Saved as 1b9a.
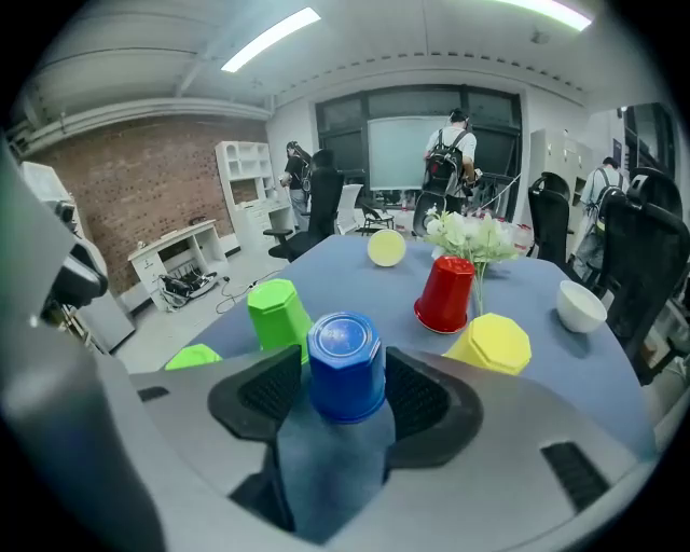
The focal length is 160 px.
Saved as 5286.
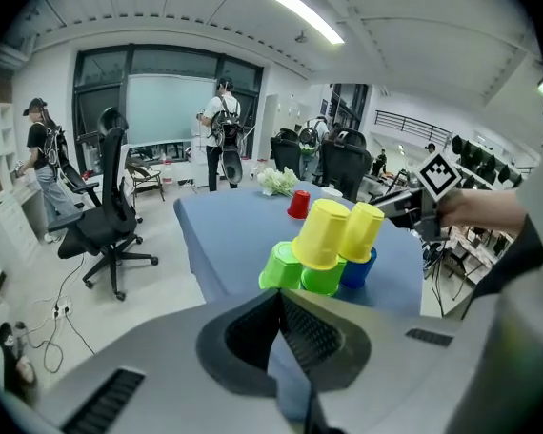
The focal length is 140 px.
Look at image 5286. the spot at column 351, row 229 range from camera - 193 millimeters
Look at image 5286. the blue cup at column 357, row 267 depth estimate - 227 millimeters
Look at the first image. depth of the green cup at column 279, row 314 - 136 millimeters
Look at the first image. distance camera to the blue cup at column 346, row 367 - 64 millimeters
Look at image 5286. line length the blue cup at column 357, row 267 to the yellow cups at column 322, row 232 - 135 millimeters
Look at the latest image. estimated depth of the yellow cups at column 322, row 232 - 164 millimeters
